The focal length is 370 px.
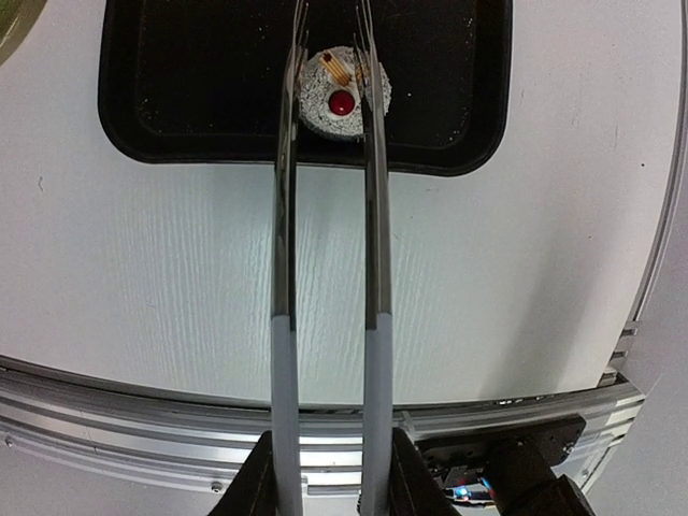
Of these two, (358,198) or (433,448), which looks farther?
(433,448)

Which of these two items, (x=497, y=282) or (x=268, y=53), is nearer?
(x=268, y=53)

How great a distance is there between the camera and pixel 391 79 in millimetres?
205

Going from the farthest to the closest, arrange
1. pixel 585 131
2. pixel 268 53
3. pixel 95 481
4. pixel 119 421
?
pixel 95 481, pixel 119 421, pixel 585 131, pixel 268 53

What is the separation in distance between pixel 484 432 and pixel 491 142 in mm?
258

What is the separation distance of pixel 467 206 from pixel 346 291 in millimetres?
100

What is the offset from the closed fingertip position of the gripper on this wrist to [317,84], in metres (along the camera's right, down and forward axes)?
(-0.009, -0.142, 0.083)

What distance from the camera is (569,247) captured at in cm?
25.8

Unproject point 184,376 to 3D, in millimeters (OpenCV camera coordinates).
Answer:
(-118, 91, 260)

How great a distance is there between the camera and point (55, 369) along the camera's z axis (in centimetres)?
24.8

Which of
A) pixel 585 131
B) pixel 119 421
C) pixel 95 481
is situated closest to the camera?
pixel 585 131

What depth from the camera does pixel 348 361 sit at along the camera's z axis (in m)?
0.269

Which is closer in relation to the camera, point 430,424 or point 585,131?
point 585,131

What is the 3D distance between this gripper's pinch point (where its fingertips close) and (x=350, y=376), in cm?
18.5

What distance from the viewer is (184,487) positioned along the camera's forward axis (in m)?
0.284

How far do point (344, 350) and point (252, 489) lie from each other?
201mm

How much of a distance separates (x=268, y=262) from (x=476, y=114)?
0.166m

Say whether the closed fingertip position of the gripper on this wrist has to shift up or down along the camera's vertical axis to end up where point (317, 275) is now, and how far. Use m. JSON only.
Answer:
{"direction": "up", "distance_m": 0.041}

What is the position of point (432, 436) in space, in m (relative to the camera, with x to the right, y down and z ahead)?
(0.086, 0.159, 0.296)

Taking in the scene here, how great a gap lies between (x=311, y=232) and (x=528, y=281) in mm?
172

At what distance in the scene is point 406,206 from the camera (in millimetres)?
234

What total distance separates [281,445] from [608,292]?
1.098 ft

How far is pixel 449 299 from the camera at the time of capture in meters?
0.260

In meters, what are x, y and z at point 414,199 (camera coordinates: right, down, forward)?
(0.050, -0.038, 0.233)

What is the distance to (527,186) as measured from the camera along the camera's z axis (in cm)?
23.7

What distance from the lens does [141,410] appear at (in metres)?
0.263

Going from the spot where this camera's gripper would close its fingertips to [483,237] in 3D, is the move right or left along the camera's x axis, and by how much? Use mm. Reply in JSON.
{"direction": "right", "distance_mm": 104}
